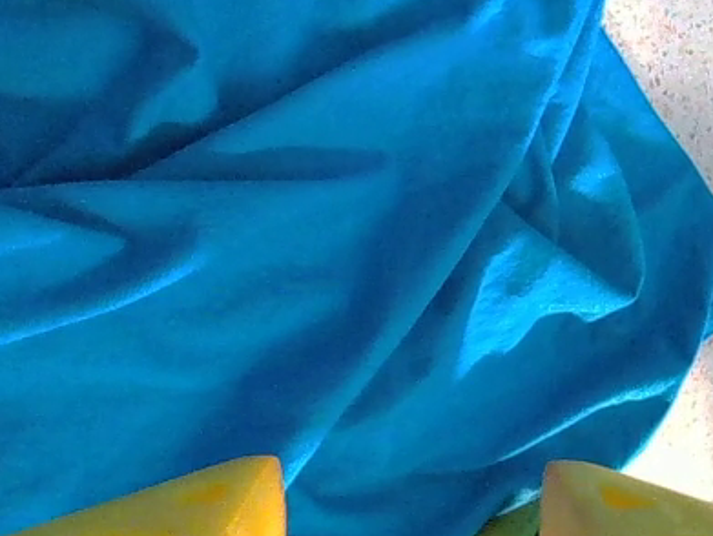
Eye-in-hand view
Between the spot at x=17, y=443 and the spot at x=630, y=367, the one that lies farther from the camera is the spot at x=630, y=367.
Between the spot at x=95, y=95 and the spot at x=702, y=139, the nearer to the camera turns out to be the spot at x=95, y=95.
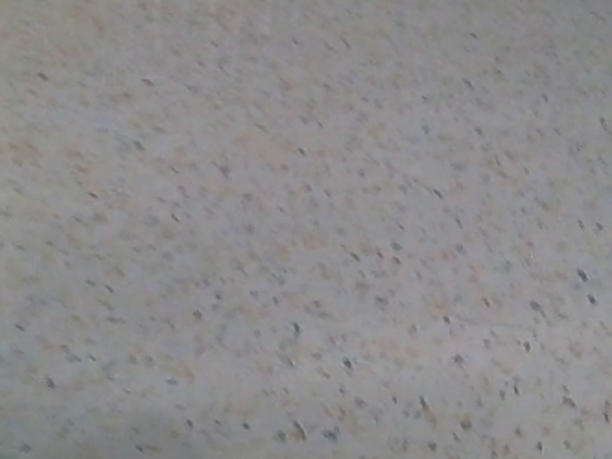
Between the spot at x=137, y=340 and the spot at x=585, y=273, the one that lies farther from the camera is the spot at x=585, y=273.
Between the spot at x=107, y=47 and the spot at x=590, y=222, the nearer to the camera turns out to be the spot at x=590, y=222.
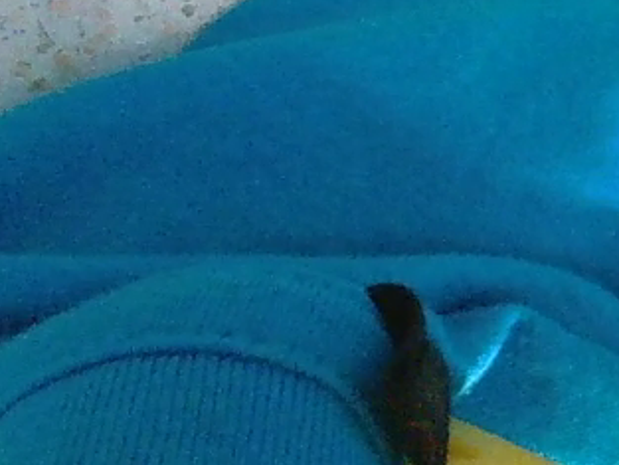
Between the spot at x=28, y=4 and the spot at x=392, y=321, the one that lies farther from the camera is the spot at x=28, y=4.
